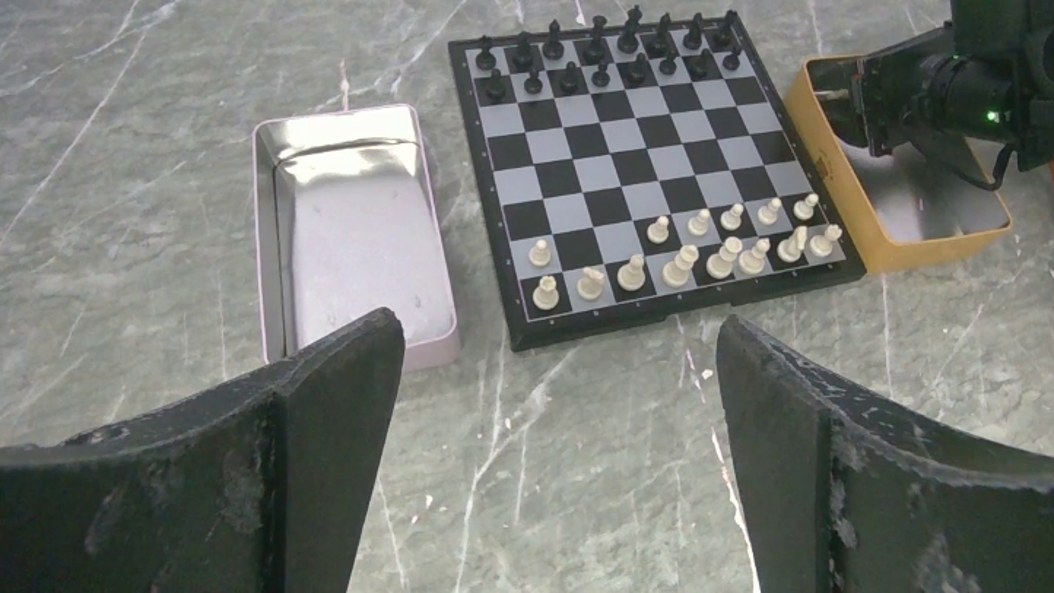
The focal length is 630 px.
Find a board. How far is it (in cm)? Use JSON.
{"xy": [600, 158], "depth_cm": 51.2}
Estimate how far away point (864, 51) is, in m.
0.64
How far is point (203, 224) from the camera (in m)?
0.46
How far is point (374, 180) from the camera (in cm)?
49.5
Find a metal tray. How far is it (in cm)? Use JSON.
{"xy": [346, 221], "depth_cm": 47.5}
